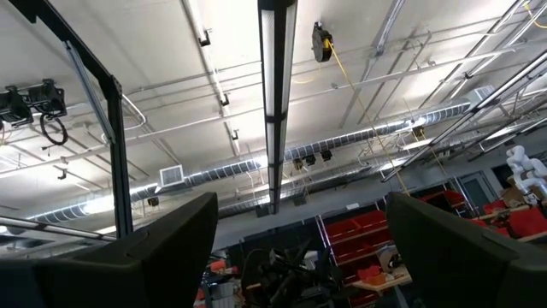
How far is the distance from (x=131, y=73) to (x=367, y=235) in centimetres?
364.2

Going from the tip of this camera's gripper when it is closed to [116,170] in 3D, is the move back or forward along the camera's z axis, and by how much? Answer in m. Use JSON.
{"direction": "forward", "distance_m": 0.707}

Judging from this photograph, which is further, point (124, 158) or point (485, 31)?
point (485, 31)

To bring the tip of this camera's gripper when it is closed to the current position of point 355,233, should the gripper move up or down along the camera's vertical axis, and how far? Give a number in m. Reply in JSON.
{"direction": "down", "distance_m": 1.146}

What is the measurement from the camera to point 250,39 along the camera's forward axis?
103.21 inches

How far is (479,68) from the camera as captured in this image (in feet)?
12.75

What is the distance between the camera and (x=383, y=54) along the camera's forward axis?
314.7 cm

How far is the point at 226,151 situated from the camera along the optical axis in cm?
454.5

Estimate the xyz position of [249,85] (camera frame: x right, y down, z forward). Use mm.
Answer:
(-290, -816, 3224)

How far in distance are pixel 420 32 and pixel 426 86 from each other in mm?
1264

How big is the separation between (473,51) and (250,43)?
2.98m

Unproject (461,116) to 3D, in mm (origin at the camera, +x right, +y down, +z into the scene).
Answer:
(3039, -631, 4422)

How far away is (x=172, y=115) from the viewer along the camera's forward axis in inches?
132.92

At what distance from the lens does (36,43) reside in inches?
81.54

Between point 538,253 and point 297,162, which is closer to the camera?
point 538,253

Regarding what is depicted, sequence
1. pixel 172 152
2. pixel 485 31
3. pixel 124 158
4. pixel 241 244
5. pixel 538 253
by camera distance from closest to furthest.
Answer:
1. pixel 538 253
2. pixel 124 158
3. pixel 485 31
4. pixel 172 152
5. pixel 241 244

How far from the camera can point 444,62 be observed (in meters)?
3.58

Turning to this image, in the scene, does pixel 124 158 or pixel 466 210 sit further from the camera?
pixel 466 210

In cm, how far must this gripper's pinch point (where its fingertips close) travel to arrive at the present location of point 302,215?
527.3

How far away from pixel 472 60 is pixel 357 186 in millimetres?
2767

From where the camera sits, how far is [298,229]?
5.02m

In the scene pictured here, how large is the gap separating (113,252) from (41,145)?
4.01 m

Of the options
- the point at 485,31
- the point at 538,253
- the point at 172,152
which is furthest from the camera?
the point at 172,152

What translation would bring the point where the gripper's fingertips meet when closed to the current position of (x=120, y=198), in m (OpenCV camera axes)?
(-0.452, 0.106, 0.675)

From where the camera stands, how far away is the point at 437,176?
5334 millimetres

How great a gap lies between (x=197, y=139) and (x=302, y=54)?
78.18 inches

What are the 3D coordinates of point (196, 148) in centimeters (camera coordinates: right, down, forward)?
(-119.7, -11.0, 419.1)
